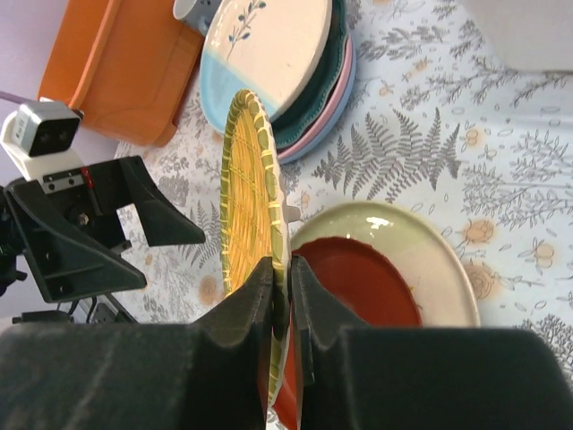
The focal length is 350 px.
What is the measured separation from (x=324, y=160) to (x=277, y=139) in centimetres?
5.9

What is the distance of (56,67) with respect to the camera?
664mm

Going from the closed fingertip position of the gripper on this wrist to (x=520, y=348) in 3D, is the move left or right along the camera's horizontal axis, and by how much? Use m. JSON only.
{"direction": "right", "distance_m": 0.024}

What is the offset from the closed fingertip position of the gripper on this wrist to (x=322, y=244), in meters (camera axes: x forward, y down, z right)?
(0.173, 0.004, 0.034)

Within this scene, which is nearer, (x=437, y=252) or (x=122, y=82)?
(x=437, y=252)

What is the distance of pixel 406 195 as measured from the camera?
323 mm

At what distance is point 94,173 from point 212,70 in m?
0.201

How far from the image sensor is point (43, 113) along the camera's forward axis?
0.284 meters

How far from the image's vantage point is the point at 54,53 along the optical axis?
0.655 m

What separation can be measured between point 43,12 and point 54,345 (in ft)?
2.878

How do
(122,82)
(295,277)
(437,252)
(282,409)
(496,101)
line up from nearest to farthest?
(295,277) < (437,252) < (496,101) < (282,409) < (122,82)

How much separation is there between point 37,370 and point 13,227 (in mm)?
393

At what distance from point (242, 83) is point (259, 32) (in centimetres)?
5.7

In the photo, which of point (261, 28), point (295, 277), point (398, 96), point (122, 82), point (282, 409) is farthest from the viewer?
point (122, 82)

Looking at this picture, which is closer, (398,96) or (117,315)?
(398,96)

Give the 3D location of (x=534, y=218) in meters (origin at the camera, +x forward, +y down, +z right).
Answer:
(0.255, -0.001, 0.181)

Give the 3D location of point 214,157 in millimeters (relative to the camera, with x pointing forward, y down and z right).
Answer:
(532, -93, -109)

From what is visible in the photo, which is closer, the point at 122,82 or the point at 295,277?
the point at 295,277

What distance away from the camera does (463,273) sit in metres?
0.241

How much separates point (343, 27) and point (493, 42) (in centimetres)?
15.6

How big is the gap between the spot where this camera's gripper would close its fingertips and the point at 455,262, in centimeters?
15.6

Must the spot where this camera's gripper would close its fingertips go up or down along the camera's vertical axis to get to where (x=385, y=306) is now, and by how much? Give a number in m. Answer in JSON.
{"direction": "down", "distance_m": 0.051}

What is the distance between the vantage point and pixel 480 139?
0.953ft

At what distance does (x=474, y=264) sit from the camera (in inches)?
10.78

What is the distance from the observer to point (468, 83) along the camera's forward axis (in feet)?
1.004

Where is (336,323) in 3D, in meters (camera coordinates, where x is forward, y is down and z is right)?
(0.079, 0.023, 0.011)

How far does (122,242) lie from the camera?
1.219ft
